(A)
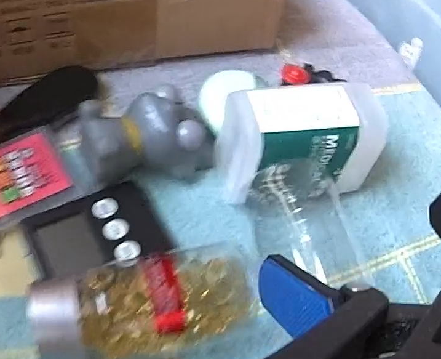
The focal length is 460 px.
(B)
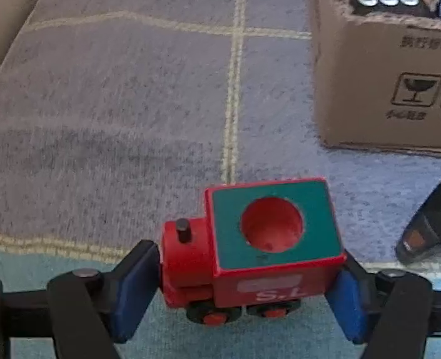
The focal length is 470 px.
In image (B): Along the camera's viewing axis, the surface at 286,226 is 12.9 cm out.
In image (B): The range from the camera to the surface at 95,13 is 27.9 cm.
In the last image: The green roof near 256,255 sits 11.8 cm from the camera.
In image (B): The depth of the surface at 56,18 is 27.9 cm.
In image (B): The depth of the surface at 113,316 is 9.8 cm.
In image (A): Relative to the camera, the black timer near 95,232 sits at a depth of 22.8 cm.
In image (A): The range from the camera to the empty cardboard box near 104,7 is 26.9 cm.
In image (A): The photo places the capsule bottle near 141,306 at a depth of 17.5 cm.
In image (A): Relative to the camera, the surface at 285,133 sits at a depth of 22.0 cm.
